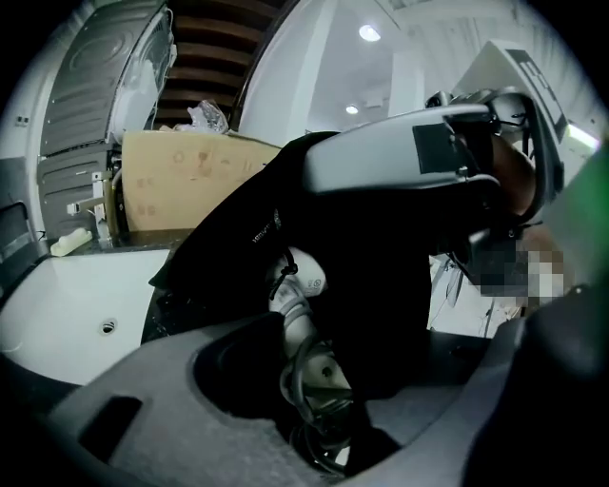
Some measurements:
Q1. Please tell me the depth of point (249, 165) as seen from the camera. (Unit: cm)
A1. 36.6

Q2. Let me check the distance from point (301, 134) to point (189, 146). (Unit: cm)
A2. 54.1

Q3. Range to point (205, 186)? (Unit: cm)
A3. 33.1

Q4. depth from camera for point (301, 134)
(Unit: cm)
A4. 62.2

